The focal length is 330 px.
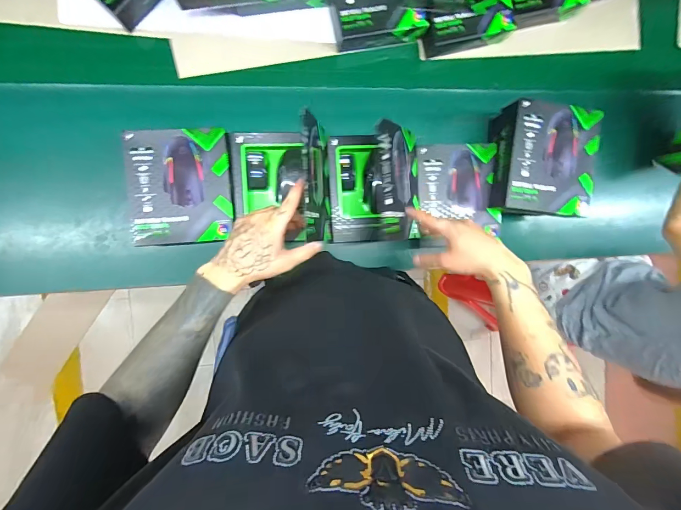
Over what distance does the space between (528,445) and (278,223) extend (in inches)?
12.65

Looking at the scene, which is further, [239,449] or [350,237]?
[350,237]

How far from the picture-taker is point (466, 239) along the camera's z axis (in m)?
0.46

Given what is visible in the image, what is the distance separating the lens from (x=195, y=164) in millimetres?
538

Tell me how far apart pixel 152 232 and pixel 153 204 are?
45 millimetres

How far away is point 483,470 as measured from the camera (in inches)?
7.58

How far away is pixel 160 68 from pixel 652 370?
1290mm

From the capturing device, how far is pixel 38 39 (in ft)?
2.11

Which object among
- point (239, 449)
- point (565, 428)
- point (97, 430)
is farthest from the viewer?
point (565, 428)

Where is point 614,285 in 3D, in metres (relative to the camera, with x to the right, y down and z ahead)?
(0.648, 0.073, 0.789)

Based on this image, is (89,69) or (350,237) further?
(89,69)

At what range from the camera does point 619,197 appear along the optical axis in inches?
29.85

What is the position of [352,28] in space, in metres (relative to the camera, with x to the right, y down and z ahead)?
(0.021, -0.388, 0.570)

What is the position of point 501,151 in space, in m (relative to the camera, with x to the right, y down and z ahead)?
(0.282, -0.181, 0.584)

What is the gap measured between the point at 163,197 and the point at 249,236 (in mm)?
225

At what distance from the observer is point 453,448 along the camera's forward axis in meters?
0.20

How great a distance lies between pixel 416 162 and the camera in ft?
1.92

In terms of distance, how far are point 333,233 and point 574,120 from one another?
450 millimetres

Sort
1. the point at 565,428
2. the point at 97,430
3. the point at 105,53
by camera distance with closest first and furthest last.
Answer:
1. the point at 97,430
2. the point at 565,428
3. the point at 105,53

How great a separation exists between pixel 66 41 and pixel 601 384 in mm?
2197

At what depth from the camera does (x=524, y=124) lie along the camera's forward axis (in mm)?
550

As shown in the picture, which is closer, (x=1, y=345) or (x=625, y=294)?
(x=625, y=294)

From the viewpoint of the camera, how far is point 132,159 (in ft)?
1.72
